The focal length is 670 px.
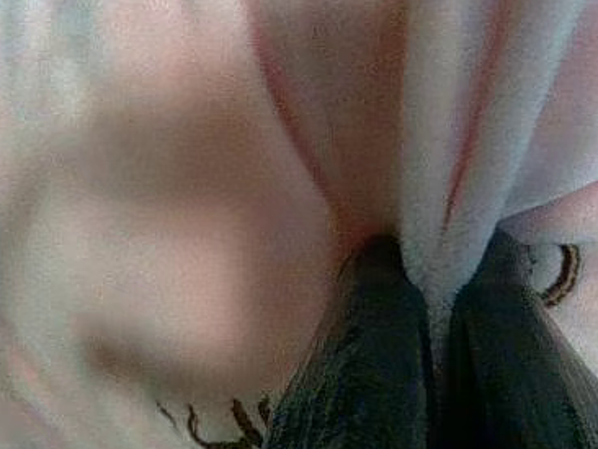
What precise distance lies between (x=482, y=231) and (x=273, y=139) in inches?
1.51

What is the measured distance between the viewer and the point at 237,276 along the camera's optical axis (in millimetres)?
111

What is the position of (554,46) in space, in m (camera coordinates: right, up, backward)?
(0.029, 0.020, -0.072)

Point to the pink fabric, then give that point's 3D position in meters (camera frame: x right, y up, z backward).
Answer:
(438,208), at (0.017, 0.002, -0.078)

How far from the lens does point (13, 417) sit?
0.166 m

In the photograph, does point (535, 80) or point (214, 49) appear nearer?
point (535, 80)

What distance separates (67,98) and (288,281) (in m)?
0.050

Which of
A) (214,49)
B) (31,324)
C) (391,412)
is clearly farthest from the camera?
(31,324)

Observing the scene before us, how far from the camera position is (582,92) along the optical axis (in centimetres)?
7.7

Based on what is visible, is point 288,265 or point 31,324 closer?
point 288,265

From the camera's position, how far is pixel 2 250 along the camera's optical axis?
0.459ft

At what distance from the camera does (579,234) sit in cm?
9.2

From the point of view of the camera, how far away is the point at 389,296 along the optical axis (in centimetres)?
7.4

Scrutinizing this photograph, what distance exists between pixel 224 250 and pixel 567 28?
2.50 inches

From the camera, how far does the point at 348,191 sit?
98mm

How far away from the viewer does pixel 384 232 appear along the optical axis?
0.088m

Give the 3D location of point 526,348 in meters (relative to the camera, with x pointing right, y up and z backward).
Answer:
(0.024, -0.013, -0.069)
